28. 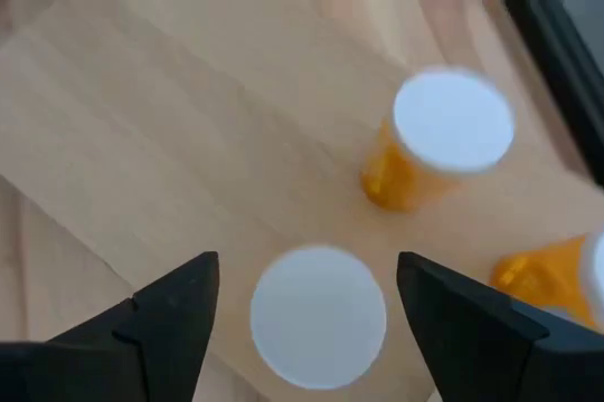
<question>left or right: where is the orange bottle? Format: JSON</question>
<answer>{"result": "right"}</answer>
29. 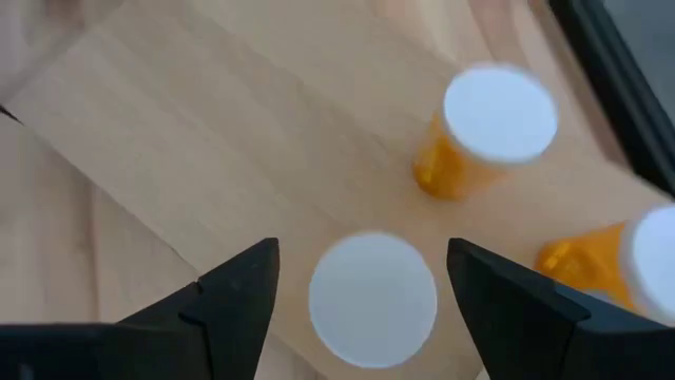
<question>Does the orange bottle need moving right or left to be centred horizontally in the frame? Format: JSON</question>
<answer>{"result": "left"}</answer>
